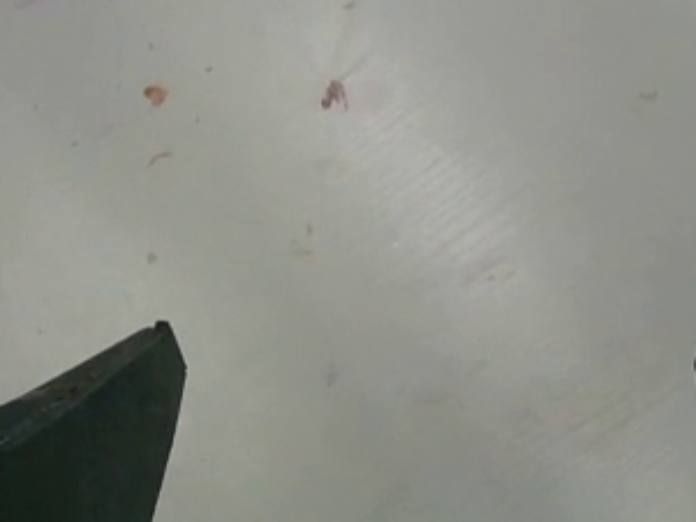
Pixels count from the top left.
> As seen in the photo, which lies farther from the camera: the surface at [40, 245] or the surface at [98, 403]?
the surface at [40, 245]
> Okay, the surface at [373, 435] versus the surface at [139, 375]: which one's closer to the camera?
the surface at [139, 375]
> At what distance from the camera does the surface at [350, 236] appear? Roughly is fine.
~43 cm
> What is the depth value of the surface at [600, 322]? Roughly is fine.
~39 cm
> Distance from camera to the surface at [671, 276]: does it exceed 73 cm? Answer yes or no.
no
